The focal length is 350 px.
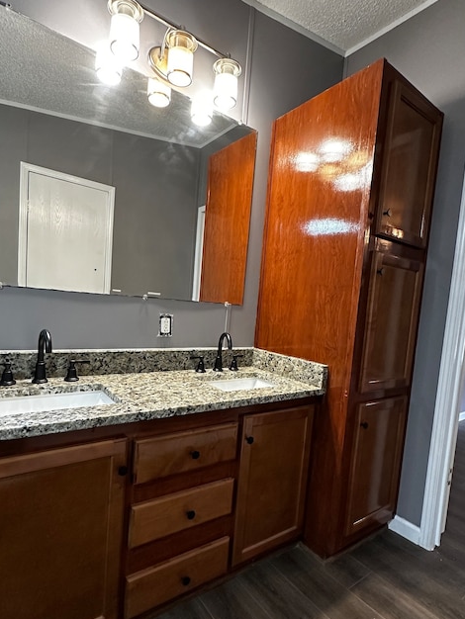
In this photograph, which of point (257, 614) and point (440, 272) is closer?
point (257, 614)

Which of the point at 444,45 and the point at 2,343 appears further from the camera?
the point at 444,45

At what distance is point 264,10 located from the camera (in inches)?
81.1

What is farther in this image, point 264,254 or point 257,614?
point 264,254

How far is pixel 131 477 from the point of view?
1.17m

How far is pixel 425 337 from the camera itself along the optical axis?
1.94 metres

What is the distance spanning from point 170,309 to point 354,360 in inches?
37.1

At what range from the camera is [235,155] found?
2.04 metres

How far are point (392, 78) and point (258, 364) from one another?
4.96 feet

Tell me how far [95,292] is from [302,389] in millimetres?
1068

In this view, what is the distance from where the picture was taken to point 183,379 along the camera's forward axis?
5.54 feet

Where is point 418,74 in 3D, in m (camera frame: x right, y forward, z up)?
(1.01, 2.06, 1.27)

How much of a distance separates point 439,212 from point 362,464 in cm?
137

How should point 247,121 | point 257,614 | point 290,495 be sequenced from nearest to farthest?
point 257,614 → point 290,495 → point 247,121

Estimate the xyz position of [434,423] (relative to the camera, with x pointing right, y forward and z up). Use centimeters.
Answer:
(107, 186, -61)

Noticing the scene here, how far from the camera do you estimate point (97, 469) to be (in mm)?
1091

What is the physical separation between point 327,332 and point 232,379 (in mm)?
551

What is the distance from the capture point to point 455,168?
188 centimetres

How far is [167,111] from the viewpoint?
1.79m

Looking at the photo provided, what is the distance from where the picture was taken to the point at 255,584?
4.98 ft

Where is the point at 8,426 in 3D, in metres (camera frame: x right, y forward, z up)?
(-0.61, 0.92, -0.32)

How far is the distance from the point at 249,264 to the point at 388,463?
4.46 feet

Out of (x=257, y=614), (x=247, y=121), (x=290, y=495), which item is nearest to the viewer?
(x=257, y=614)
